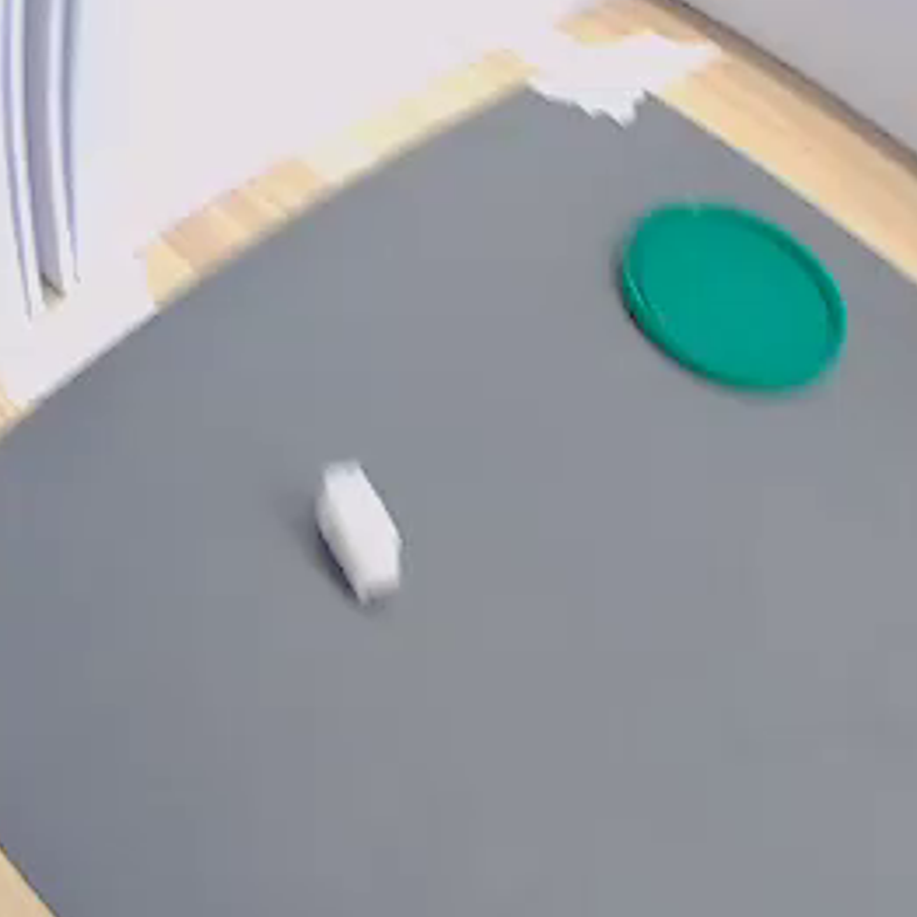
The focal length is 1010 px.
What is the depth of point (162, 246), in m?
0.301
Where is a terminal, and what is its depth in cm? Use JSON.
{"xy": [358, 533], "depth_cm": 24.4}
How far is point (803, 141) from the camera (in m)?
0.441
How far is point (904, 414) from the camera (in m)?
0.354
